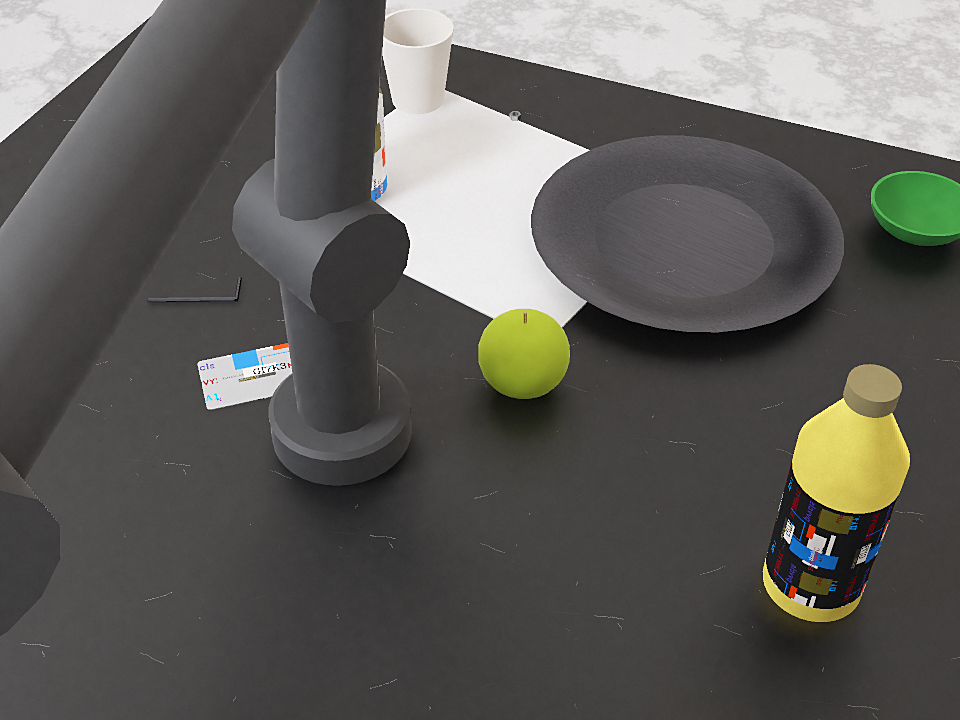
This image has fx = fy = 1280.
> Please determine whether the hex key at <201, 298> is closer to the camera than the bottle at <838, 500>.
nope
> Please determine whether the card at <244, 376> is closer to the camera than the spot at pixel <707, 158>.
yep
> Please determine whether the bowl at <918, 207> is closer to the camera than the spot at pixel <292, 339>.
nope
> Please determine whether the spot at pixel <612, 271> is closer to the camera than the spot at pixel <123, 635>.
nope
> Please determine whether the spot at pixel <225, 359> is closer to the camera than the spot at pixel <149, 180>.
nope
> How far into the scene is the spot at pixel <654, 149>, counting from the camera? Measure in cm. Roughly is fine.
~118 cm
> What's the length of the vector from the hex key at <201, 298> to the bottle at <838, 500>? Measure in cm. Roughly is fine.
~55 cm
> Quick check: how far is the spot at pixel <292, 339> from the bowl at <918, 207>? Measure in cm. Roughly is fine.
~60 cm
